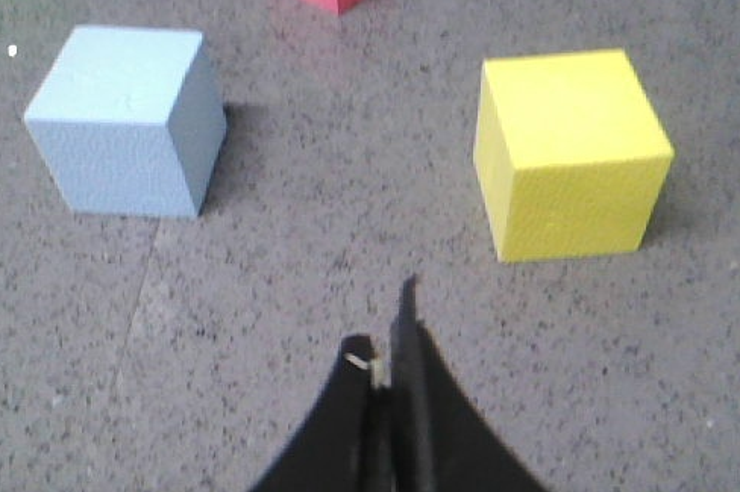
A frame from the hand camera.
Q1. Pushing the yellow cube at (572, 150) in a straight line until it touches the blue block at (125, 118): which way does the yellow cube at (572, 150) travel in the camera's view, right or left?
Options: right | left
A1. left

Q2. If you read the photo like a line of English text, does the blue block at (125, 118) come after or before the middle?
Options: before | after
A2. before

